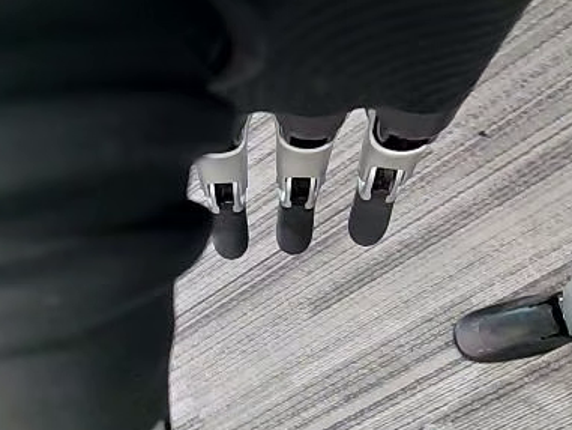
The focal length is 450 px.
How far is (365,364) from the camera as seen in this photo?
1.882 feet

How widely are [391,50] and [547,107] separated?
0.61 meters

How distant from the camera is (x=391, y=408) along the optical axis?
0.55 m

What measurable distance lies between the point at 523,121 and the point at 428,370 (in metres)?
0.33

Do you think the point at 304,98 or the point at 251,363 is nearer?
the point at 304,98

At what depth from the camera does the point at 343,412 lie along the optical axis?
56.8cm

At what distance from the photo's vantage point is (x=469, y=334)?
53.3 centimetres

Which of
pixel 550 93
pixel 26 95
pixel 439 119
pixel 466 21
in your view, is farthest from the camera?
pixel 550 93

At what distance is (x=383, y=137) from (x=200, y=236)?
0.265ft

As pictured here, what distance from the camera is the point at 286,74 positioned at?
0.08m

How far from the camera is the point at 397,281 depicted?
23.09 inches

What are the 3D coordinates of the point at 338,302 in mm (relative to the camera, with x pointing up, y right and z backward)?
(-119, 71, -605)

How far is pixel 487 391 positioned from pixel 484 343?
0.06m

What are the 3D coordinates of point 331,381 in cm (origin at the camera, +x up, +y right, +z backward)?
(-22.0, 6.0, -58.2)

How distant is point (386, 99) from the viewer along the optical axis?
9.3 centimetres

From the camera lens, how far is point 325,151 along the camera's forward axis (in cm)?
14.7

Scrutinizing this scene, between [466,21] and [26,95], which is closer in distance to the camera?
[26,95]

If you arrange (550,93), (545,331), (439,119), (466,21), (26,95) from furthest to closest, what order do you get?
(550,93) → (545,331) → (439,119) → (466,21) → (26,95)

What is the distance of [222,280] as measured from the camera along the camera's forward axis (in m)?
0.66

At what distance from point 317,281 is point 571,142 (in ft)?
1.14

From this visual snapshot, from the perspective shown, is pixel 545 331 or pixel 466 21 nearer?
pixel 466 21

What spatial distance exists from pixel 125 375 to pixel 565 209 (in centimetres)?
61.0

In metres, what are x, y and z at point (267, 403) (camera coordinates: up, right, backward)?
(-0.260, -0.024, -0.599)
